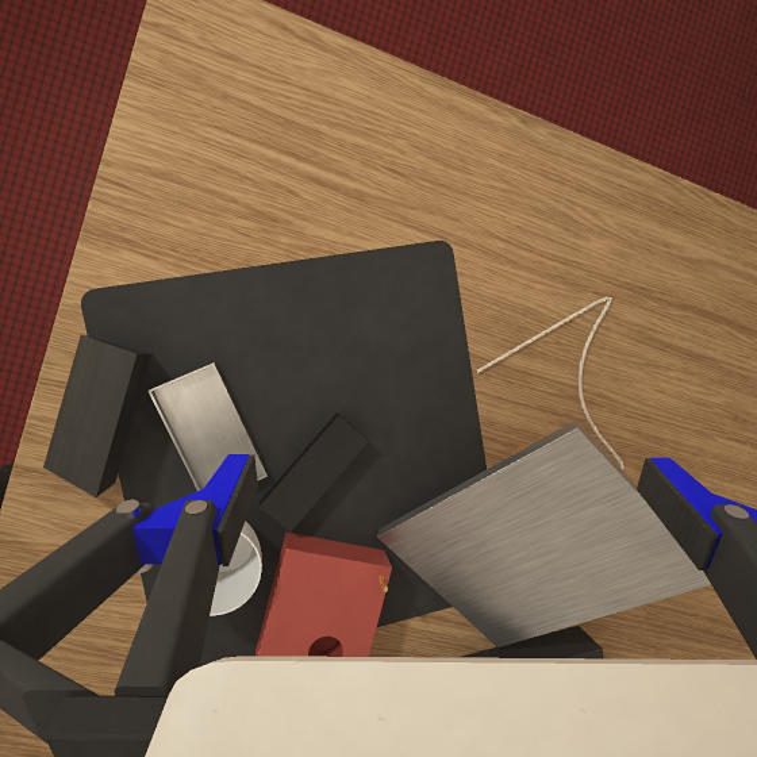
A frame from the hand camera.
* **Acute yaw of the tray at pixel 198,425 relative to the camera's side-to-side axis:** 67°
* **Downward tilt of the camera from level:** 79°
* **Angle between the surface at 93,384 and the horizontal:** 36°
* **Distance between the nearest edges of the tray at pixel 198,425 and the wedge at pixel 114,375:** 0.7 centimetres
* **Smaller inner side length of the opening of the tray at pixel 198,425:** 5.2 centimetres
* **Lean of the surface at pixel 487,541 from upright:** 52°
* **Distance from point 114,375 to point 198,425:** 7.5 centimetres
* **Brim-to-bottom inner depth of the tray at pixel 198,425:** 0.8 centimetres
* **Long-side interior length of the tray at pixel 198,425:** 10.1 centimetres
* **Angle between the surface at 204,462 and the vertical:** 90°
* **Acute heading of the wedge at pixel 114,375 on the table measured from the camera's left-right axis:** 74°
